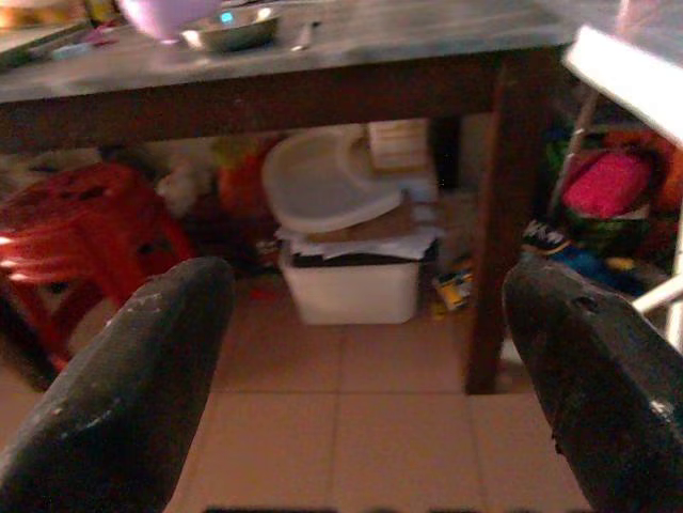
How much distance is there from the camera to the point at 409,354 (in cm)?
97.8

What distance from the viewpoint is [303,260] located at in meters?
0.970

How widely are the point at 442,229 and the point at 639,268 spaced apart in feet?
1.290

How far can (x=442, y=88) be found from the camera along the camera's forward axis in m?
0.520

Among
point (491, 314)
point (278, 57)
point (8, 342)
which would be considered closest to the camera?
point (278, 57)

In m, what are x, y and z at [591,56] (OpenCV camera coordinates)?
(0.240, -0.195, 0.419)

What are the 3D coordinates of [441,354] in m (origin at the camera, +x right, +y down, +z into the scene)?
(0.212, 0.220, 0.968)

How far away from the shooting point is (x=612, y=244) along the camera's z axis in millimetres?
965

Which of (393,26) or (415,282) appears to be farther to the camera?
(415,282)

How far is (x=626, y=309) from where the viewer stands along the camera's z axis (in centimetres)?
7.2

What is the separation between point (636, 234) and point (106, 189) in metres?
1.128

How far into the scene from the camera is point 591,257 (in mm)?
900

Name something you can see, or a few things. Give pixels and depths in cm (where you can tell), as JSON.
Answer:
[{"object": "small metal bowl", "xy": [228, 26]}, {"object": "red plastic stool", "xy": [86, 229]}, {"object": "dark wooden side table", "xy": [320, 75], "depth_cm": 50.7}, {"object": "white plastic bin", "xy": [352, 281], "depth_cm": 99.1}]

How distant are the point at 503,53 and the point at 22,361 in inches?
45.25

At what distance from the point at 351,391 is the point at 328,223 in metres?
0.362

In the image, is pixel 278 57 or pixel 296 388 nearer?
pixel 278 57

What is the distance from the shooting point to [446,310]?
1062mm

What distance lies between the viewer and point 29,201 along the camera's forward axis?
2.822 ft
